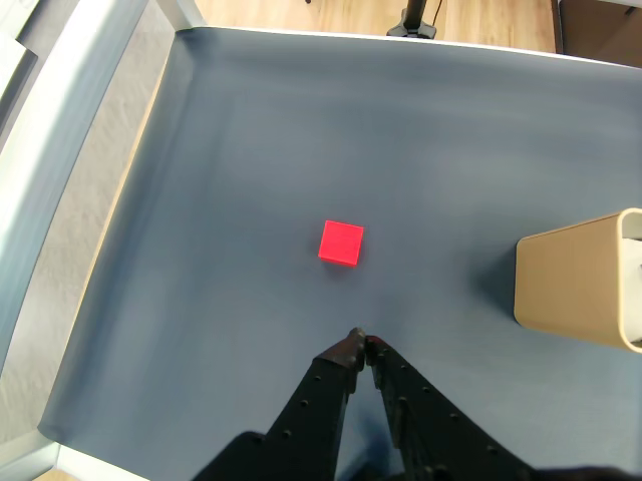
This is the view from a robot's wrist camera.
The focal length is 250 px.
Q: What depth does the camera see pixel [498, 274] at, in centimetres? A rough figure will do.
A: 18 centimetres
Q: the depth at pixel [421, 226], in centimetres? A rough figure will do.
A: 19 centimetres
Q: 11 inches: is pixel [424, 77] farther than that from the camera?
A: no
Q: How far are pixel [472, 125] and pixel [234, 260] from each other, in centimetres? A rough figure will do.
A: 22 centimetres
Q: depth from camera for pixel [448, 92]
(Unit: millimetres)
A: 208 millimetres
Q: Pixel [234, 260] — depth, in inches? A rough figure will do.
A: 8 inches
